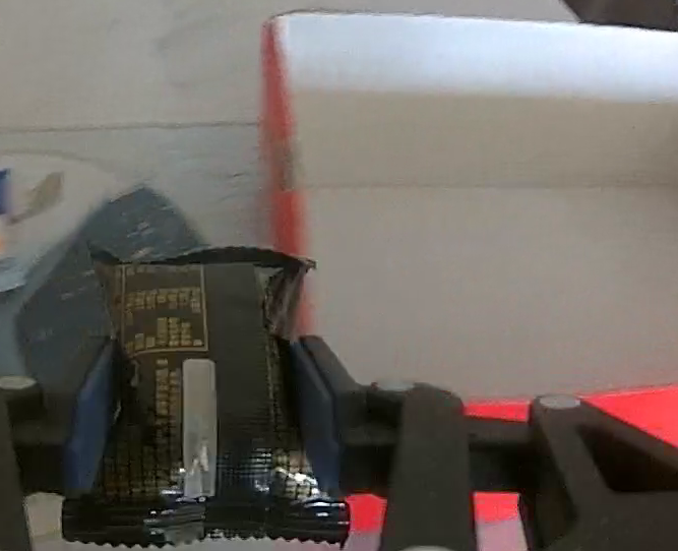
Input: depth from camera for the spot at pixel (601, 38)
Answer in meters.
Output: About 0.367 m.
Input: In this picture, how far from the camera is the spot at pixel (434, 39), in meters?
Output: About 0.358 m.
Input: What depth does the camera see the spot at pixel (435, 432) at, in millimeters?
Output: About 90 mm.
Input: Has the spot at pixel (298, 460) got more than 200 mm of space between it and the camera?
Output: No.
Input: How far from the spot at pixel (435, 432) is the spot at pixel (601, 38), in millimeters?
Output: About 334 mm.
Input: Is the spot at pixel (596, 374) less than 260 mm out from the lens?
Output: No.
